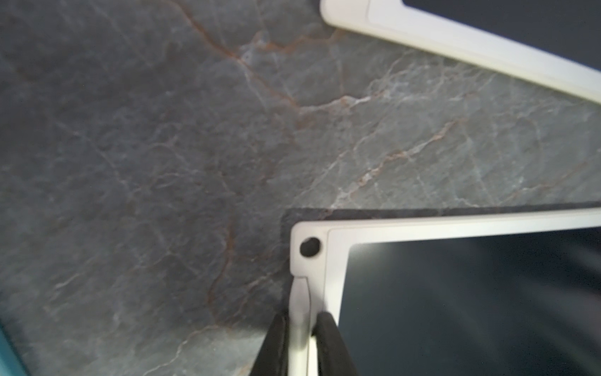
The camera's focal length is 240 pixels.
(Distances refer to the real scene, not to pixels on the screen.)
Operator: Length of the straight line joining the spot at pixel <138, 270> and the spot at pixel <300, 209>?
Robot: A string stretched from the spot at pixel <138, 270> to the spot at pixel <300, 209> would measure 5.7 centimetres.
Operator: Distance of the spot at pixel <95, 122> from the lens?
Robot: Judging by eye, the spot at pixel <95, 122> is 6.3 centimetres from the camera.
Operator: How far does the camera sit from the spot at pixel <440, 348>?
Robot: Relative to the camera, the spot at pixel <440, 348> sits at a depth of 11.0 centimetres.
Operator: Give me the depth of the spot at pixel <452, 255>.
Robot: From where the picture was taken, the spot at pixel <452, 255> is about 9.6 centimetres away.
Operator: If I'm looking through this camera, how far away is the spot at pixel <300, 209>?
Robot: From where the picture was taken, the spot at pixel <300, 209> is about 8.2 centimetres away.
